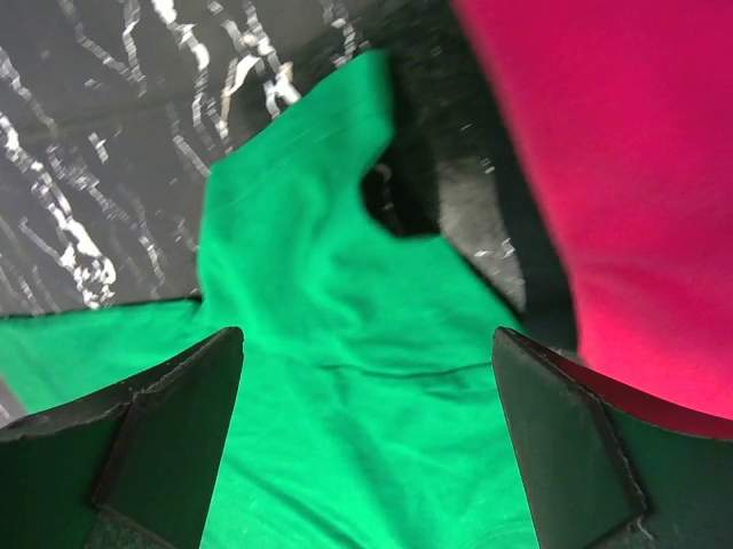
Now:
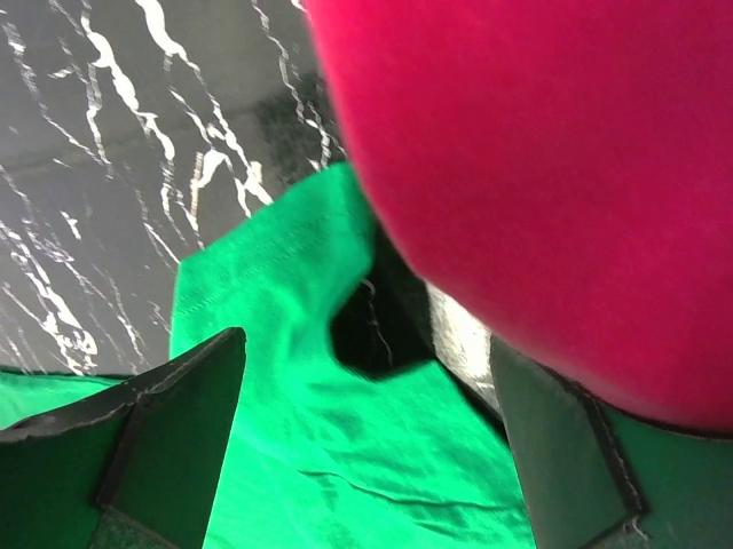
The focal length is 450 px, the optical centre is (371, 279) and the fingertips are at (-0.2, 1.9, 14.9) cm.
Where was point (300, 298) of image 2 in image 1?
[323, 186]
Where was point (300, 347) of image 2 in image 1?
[322, 233]
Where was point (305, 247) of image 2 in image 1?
[330, 136]
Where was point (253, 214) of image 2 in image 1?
[282, 113]
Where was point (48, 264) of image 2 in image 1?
[71, 192]
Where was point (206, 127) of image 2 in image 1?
[241, 34]
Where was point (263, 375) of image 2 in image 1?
[285, 272]
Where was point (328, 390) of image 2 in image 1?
[346, 274]
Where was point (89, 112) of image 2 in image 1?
[126, 30]
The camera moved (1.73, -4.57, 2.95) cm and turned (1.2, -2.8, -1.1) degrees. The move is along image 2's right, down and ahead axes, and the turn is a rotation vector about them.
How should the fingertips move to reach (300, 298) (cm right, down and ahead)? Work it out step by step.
In image 1: (323, 186)
Lens distortion: small
Without the rotation = (323, 186) rotated by (-1.2, 2.8, 1.1) degrees = (347, 195)
Disparity in y = 195 - 298 = -103 px
Pixels from centre = 195 - 279 = -84 px
Depth = (focal length * move down - pixels from centre * move ahead) / disparity = (450 * (-4.57) - (-84) * 2.95) / (-103) = (-2056.5 - (-247.8)) / (-103) = -1808.7 / (-103) = 17.6 cm
Right of the camera = (x - centre x) * depth / focal length = (300 - 371) * 17.6 / 450 = -2.8 cm
Down from the camera = (y - centre y) * depth / focal length = (298 - 279) * 17.6 / 450 = 0.7 cm
From the fingertips = (right, down, depth) - fingertips = (-2.8, 0.7, 17.6) - (-0.2, 1.9, 14.9) = (-2.6, -1.2, 2.7) cm
Is that point where the fingertips would close? no
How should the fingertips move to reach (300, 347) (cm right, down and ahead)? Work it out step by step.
In image 1: (322, 233)
Lens distortion: small
Without the rotation = (322, 233) rotated by (-1.2, 2.8, 1.1) degrees = (345, 242)
Disparity in y = 242 - 347 = -105 px
Pixels from centre = 242 - 279 = -37 px
Depth = (focal length * move down - pixels from centre * move ahead) / disparity = (450 * (-4.57) - (-37) * 2.95) / (-105) = (-2056.5 - (-109.15)) / (-105) = -1947.35 / (-105) = 18.5 cm
Right of the camera = (x - centre x) * depth / focal length = (300 - 371) * 18.5 / 450 = -2.9 cm
Down from the camera = (y - centre y) * depth / focal length = (347 - 279) * 18.5 / 450 = 2.8 cm
From the fingertips = (right, down, depth) - fingertips = (-2.9, 2.8, 18.5) - (-0.2, 1.9, 14.9) = (-2.7, 0.9, 3.6) cm
Is that point where the fingertips would close? no
